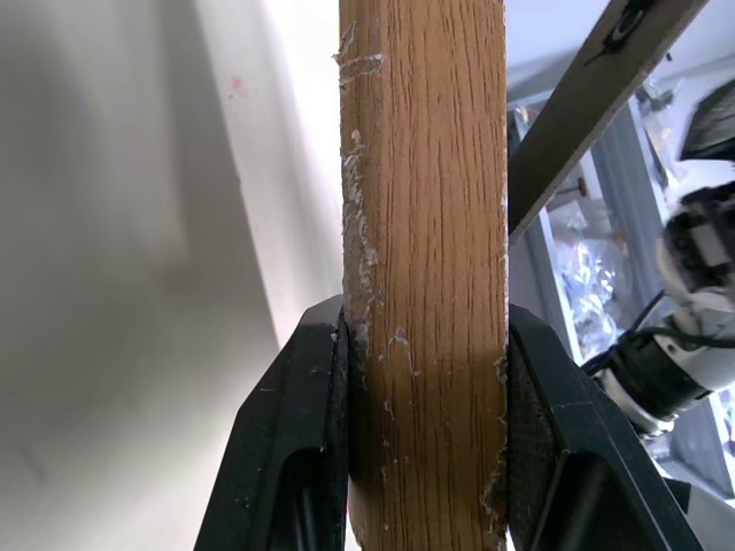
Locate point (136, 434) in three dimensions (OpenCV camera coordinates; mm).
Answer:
(-50, 34, 96)

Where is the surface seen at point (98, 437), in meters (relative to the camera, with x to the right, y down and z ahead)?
(-0.053, 0.032, 0.088)

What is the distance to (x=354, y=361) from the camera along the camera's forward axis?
0.243ft

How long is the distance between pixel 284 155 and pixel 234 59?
0.052m

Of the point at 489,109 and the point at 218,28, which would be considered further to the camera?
the point at 218,28

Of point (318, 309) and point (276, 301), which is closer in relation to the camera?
point (318, 309)

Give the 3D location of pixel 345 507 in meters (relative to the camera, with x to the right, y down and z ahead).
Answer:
(-0.004, 0.037, 0.072)

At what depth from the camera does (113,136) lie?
0.110m

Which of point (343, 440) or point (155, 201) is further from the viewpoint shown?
point (155, 201)

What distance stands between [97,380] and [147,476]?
0.080 feet

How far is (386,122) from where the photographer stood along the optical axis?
0.233ft

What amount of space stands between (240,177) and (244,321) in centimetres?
5.9

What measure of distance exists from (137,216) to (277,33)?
0.621ft

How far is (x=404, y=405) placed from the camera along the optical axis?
7.0cm

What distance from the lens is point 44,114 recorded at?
93mm

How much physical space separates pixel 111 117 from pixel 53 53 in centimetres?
1.7

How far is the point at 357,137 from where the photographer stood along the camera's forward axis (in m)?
0.073

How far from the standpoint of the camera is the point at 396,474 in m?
0.070

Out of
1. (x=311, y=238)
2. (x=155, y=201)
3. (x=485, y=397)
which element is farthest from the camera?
(x=311, y=238)

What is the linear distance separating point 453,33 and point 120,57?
3.68 inches

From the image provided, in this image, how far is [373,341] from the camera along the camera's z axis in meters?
0.071

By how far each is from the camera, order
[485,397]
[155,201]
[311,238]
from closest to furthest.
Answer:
[485,397]
[155,201]
[311,238]

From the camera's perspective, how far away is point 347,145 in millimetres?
75
